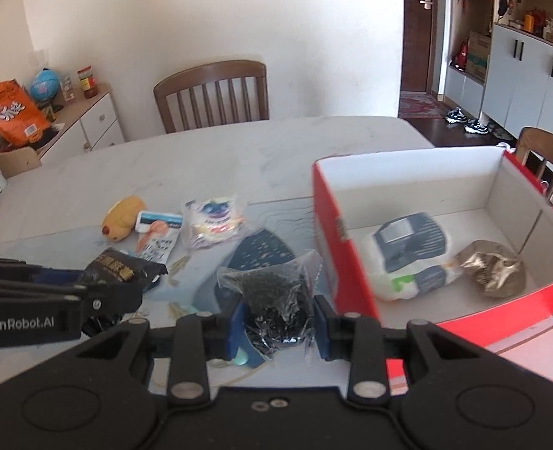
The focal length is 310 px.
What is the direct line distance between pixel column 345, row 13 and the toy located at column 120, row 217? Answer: Roughly 45.3 inches.
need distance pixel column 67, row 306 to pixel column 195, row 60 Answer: Roughly 49.4 inches.
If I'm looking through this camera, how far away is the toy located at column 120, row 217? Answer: Roughly 15.9 inches.
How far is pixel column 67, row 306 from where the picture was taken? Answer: Roughly 4.1 inches.
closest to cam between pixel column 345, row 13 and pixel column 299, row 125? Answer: Pixel column 299, row 125.
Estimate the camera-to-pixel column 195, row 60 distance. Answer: Roughly 43.8 inches.
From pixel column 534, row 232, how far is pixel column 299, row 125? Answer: Roughly 19.8 inches.
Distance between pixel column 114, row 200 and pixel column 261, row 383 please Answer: Roughly 16.5 inches.
